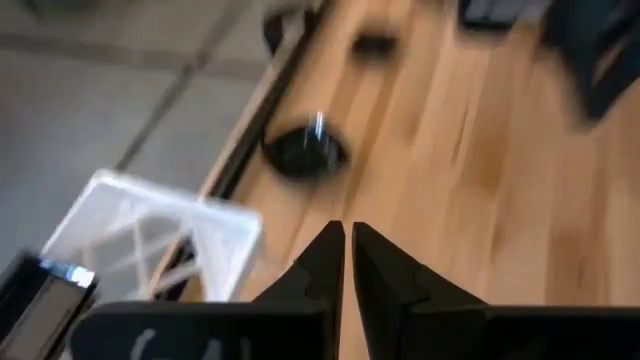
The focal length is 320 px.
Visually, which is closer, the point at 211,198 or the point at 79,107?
the point at 211,198

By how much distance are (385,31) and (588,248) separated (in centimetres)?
37.0

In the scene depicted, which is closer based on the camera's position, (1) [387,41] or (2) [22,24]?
(1) [387,41]

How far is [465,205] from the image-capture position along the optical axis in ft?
1.042

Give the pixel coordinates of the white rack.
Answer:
(150,240)

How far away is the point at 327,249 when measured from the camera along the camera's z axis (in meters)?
0.081

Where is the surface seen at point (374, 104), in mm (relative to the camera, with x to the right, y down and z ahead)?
(66, -100, 411)

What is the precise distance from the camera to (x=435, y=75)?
415mm

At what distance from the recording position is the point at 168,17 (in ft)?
8.293

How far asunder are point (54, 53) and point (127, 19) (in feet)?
2.020

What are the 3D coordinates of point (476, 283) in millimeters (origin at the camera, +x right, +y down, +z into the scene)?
(134, 87, 280)

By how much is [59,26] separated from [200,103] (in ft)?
6.579

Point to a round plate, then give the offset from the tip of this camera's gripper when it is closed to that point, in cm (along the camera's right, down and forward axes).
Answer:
[304,151], offset (-3.0, -5.5, 26.0)

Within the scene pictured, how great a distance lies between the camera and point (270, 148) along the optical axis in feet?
1.241

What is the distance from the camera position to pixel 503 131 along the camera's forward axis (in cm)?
35.1

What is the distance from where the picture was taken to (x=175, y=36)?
2363 mm

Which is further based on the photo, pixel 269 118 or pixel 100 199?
pixel 269 118

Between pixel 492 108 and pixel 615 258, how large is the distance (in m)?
0.187

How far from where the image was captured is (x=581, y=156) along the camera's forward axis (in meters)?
0.318
